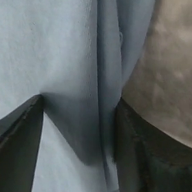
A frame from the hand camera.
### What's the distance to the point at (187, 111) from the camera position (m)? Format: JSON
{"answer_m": 0.134}

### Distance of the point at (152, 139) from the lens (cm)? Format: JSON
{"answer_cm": 8.8}

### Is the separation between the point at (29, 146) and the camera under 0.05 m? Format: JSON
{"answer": false}

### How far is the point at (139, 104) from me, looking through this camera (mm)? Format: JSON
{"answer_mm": 145}

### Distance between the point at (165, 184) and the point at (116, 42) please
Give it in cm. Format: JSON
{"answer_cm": 8.0}

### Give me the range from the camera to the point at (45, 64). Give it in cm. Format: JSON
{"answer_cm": 14.1}

